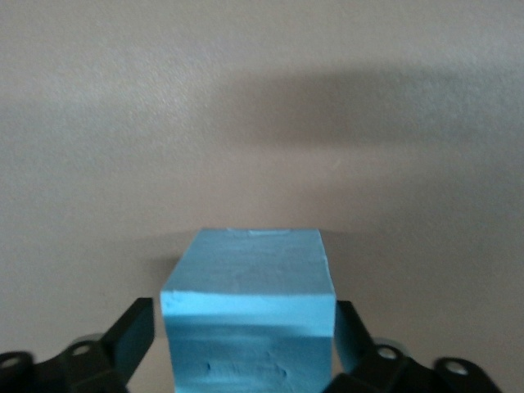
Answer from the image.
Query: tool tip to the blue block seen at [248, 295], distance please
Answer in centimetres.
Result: 7.2
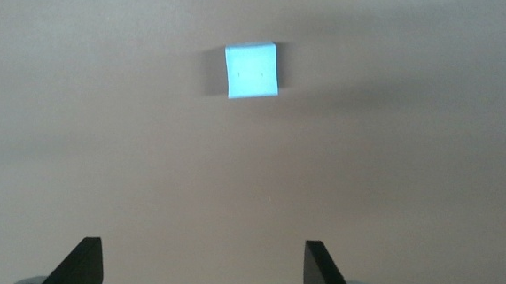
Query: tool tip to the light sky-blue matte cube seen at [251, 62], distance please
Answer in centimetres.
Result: 28.3
